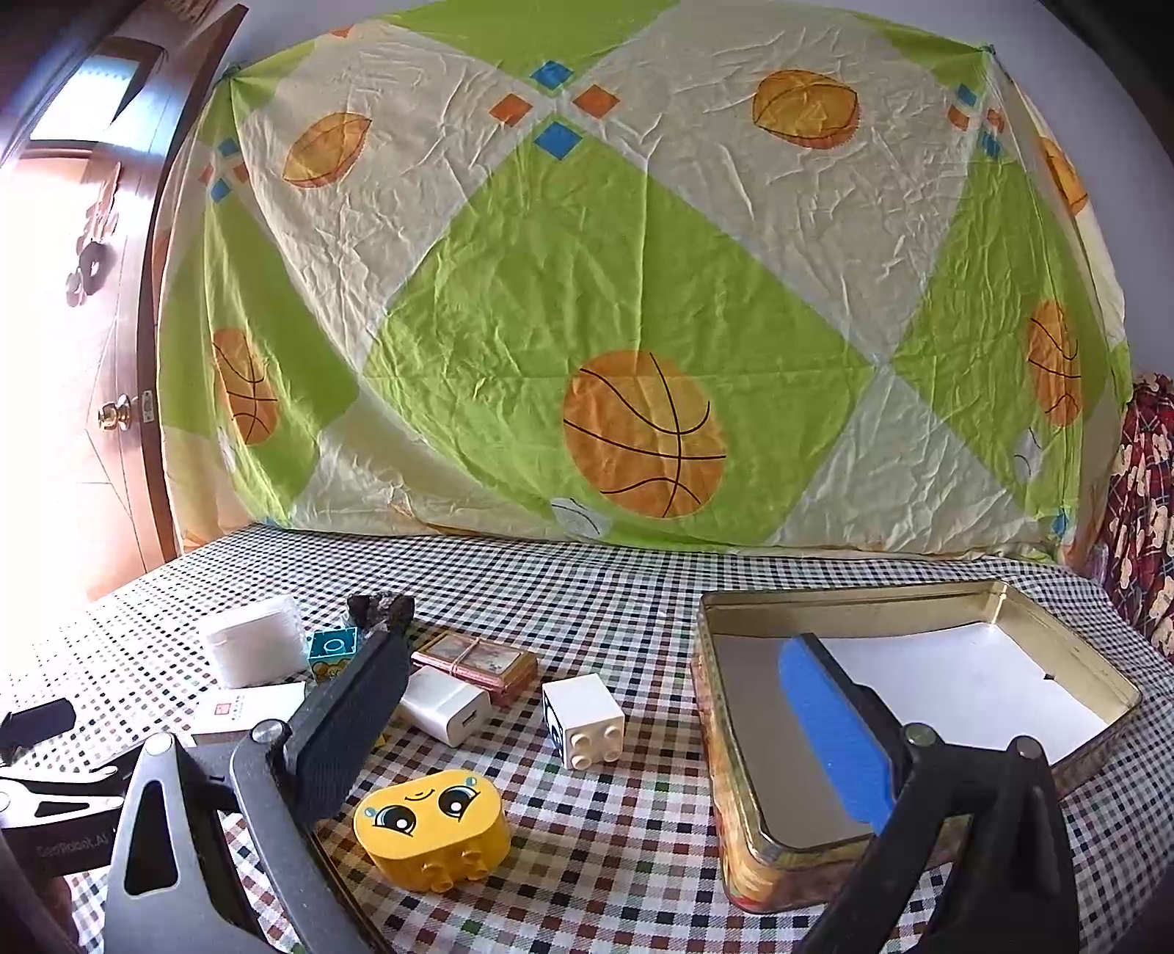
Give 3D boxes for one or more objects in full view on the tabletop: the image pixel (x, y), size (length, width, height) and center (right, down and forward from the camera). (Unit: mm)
white toy block: [585, 724], [40, 33, 30], [-3, 128, 207] mm

